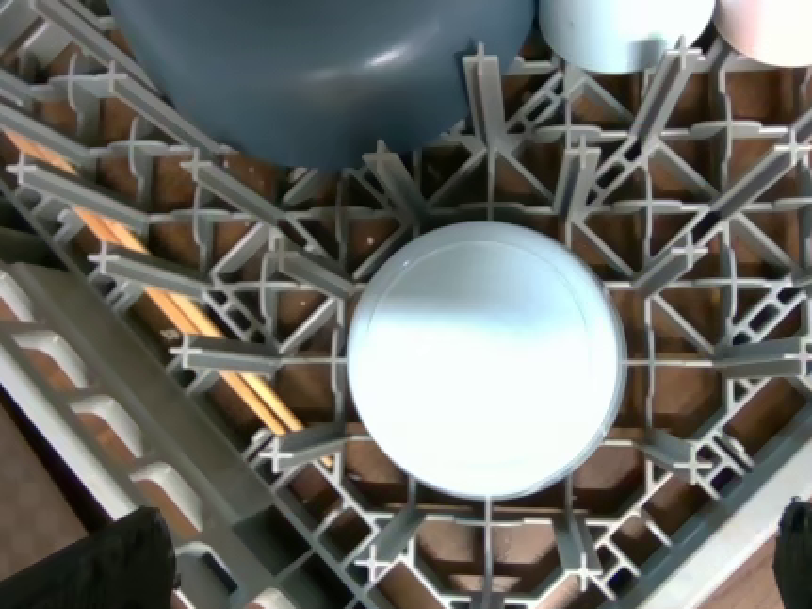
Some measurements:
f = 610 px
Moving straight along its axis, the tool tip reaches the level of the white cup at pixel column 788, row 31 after 205 mm.
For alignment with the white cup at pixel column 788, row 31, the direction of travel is right.
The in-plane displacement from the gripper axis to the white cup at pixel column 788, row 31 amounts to 132 mm to the right and 82 mm up.
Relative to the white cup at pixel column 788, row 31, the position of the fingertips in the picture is lower.
